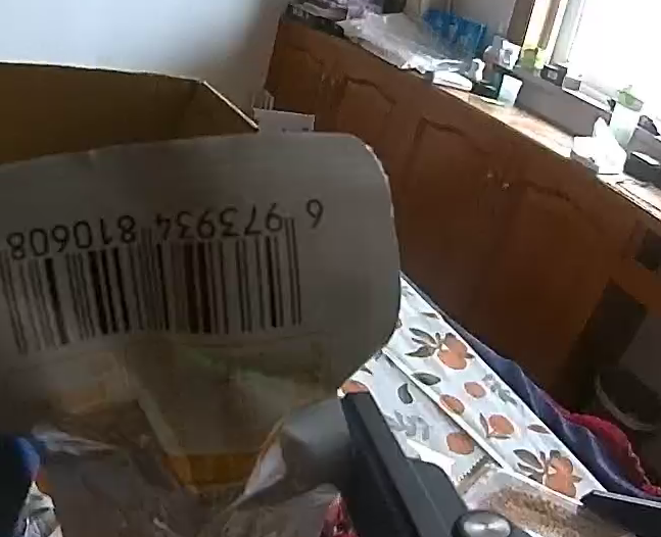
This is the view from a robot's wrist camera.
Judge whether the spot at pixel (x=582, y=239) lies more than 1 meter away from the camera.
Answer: yes
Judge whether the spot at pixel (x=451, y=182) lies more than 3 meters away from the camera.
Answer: no
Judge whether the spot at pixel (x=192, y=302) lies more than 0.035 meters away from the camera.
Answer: yes
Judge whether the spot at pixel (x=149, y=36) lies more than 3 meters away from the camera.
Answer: no
